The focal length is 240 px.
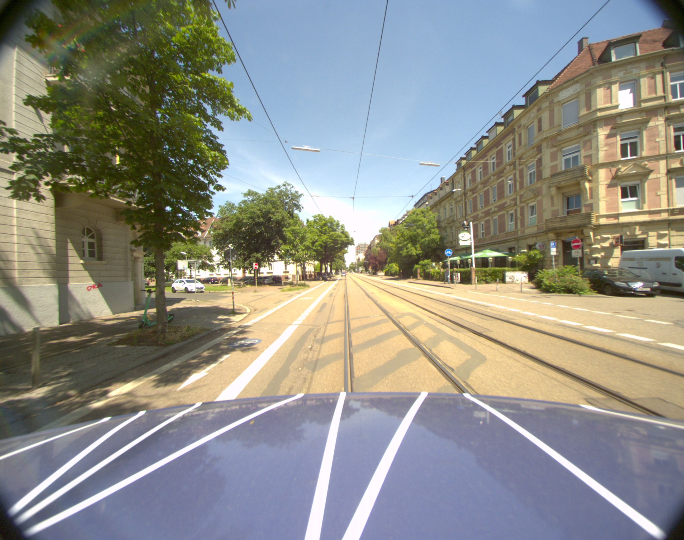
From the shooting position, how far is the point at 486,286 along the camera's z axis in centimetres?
1927

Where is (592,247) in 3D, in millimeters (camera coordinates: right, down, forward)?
(18354, -1838, 17733)

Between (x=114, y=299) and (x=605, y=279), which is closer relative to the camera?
(x=114, y=299)

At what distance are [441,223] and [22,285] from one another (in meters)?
44.6

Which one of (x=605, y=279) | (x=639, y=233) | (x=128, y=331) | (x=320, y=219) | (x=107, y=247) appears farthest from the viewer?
(x=320, y=219)

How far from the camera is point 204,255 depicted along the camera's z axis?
34.9 meters

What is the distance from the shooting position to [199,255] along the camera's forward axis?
106ft

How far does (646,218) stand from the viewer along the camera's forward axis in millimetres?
16455

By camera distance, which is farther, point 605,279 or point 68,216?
point 605,279

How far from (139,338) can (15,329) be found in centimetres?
338

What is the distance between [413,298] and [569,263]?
15198 millimetres

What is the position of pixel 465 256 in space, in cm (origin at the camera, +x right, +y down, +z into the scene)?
(1445, -192, 2833)

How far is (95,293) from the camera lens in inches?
349

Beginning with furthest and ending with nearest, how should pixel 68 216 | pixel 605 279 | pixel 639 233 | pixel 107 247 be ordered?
pixel 639 233, pixel 605 279, pixel 107 247, pixel 68 216

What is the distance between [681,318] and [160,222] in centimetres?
1576

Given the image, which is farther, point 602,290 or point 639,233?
point 639,233

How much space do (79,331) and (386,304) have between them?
1123 cm

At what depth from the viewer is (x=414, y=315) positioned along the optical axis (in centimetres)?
885

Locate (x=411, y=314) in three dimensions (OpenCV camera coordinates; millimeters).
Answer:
(2547, 1569, 9024)

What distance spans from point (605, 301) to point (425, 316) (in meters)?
10.1

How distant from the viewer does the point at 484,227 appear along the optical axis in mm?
29581

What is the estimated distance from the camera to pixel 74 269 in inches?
323

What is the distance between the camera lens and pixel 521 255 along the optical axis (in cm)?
2284
